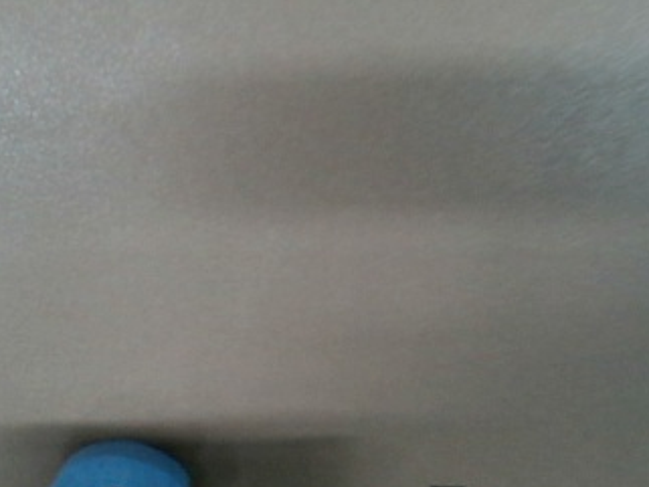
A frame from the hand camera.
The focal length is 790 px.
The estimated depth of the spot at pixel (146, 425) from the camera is 17.1 cm.
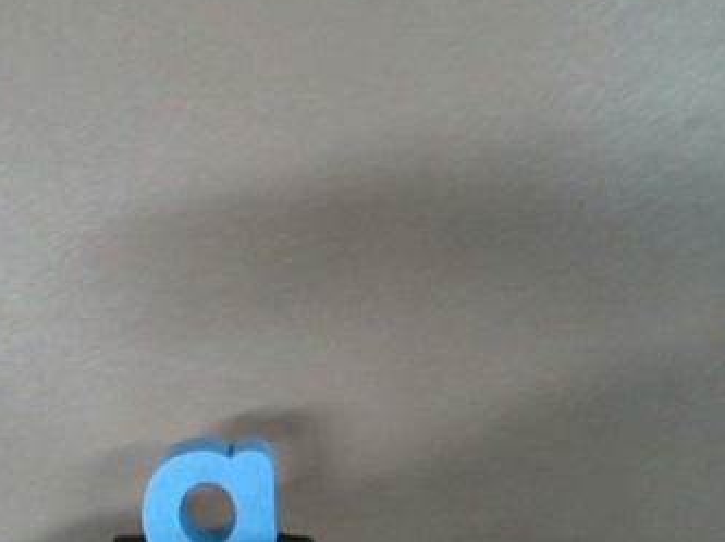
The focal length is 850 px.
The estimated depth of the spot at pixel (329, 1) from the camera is 17.9 cm.
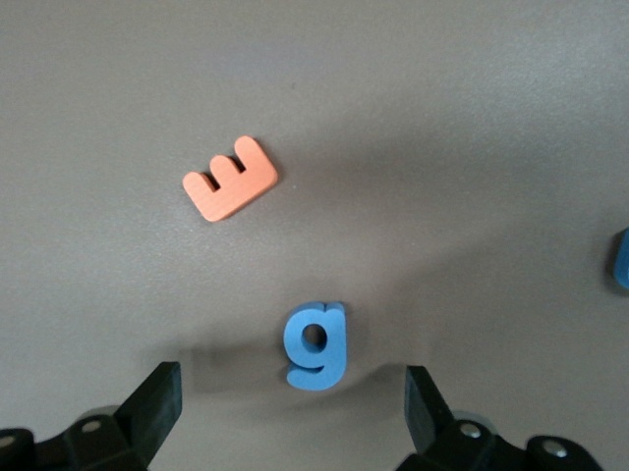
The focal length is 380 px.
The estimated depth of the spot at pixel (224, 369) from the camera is 15.6 cm.
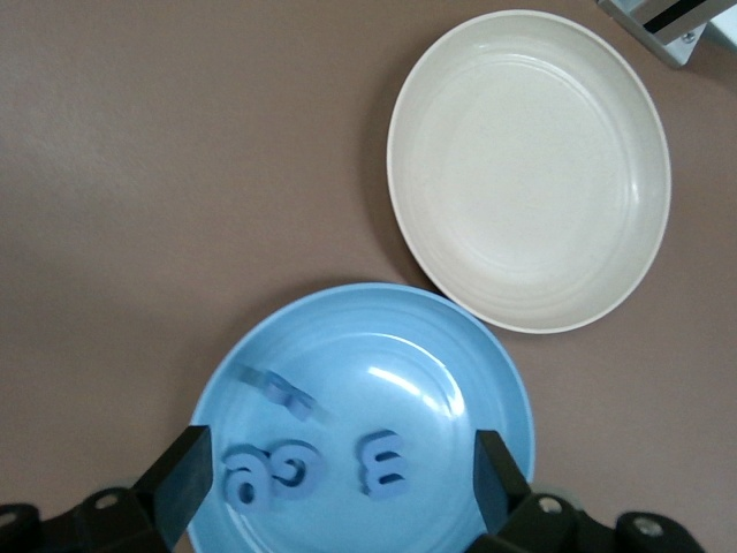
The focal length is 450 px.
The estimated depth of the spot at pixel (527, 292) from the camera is 28.9 cm.
